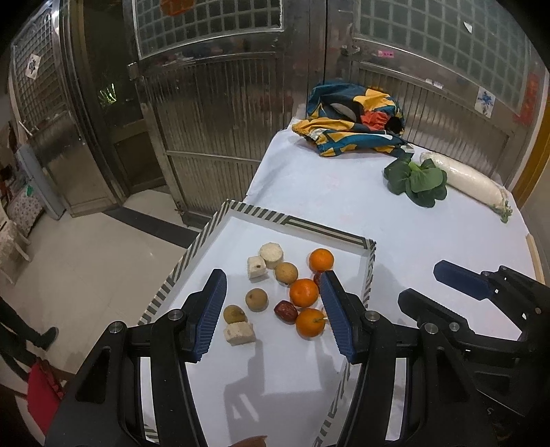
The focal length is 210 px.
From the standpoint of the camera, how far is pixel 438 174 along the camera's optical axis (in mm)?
310

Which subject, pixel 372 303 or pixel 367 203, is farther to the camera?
pixel 367 203

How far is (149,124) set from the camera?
828mm

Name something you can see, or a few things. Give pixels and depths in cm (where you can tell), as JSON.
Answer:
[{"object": "long white radish", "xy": [468, 181]}, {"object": "striped-rim white tray", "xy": [327, 232], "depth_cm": 28.0}, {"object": "white table", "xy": [309, 186], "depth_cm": 38.7}]

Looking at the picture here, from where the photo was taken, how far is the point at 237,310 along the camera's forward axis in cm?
21.8

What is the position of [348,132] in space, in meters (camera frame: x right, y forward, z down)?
(0.170, 0.421, -0.206)

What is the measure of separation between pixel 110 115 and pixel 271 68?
1392 millimetres

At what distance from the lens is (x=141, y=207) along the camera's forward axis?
150.7 cm

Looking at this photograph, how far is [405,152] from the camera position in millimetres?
450

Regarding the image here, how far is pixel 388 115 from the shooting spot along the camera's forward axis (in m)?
0.44

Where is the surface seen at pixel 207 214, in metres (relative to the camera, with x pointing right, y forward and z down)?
(-0.396, 1.250, -0.063)

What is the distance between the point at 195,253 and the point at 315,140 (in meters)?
0.35

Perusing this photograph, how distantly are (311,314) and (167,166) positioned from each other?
3.573 feet

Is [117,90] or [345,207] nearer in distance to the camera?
[345,207]

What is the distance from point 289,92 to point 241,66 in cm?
18.7

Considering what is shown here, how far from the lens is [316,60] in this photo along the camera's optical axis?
0.46 meters

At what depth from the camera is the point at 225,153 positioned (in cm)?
85.3

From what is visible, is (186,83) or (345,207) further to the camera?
(186,83)
